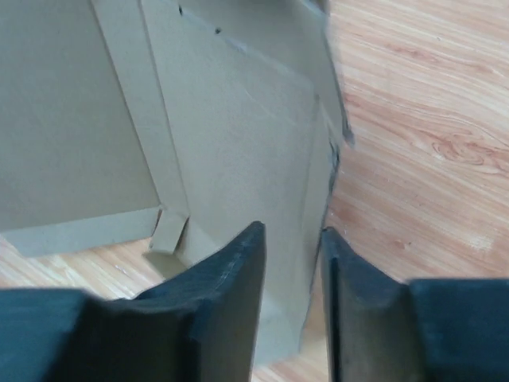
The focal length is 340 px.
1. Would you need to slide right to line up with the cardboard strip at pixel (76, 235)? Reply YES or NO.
NO
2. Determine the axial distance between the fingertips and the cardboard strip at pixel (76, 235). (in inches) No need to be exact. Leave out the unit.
3
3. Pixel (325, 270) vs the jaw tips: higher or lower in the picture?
lower
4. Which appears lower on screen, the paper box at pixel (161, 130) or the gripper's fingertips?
the gripper's fingertips
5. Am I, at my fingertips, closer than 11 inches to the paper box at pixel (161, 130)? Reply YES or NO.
YES
